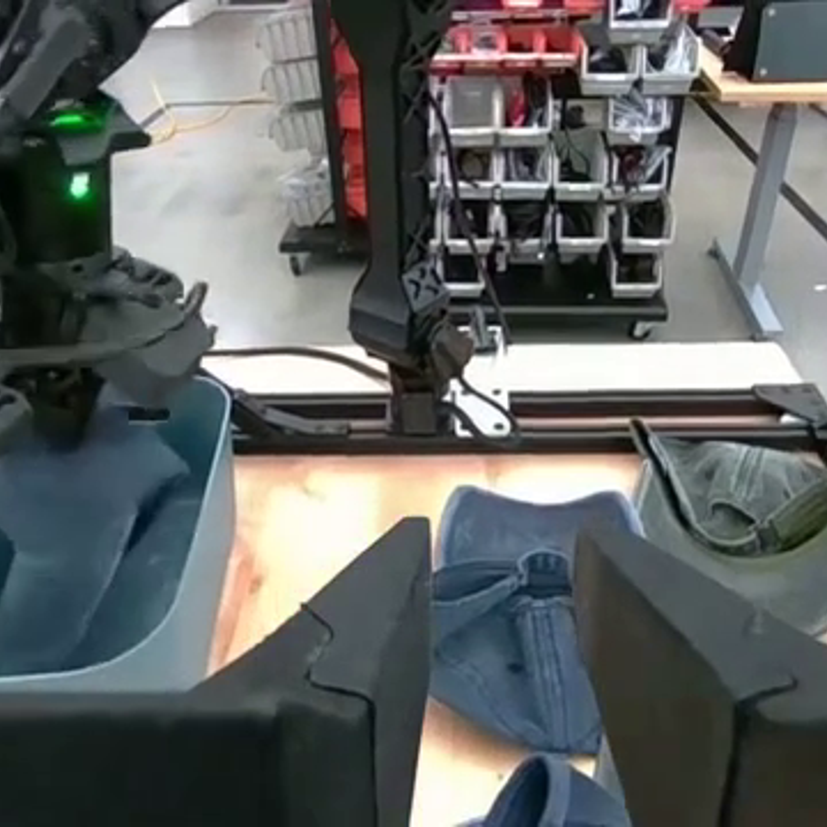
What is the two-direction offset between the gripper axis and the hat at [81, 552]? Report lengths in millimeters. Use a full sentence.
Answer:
To center the hat at [81, 552] on the tool axis, the gripper moves 227 mm to the left and 185 mm down.
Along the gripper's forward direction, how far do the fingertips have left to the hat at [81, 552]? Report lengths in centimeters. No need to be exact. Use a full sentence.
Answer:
The hat at [81, 552] lies ahead of the gripper tips, along the gripper axis, by 31 cm.
